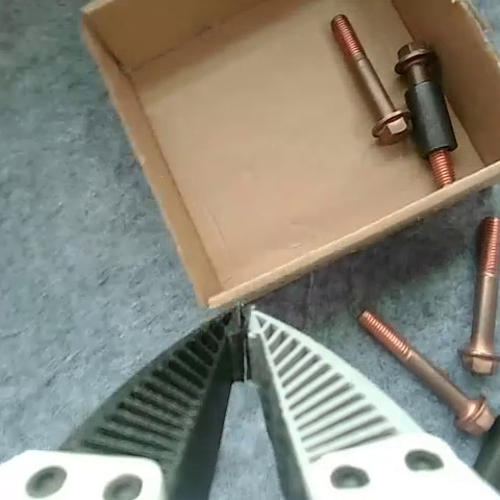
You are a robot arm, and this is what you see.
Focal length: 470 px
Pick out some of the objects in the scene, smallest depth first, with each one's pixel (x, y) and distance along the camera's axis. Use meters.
1. copper bolt: [473, 416], 0.215 m
2. copper bolt: [434, 138], 0.231 m
3. copper bolt: [392, 125], 0.233 m

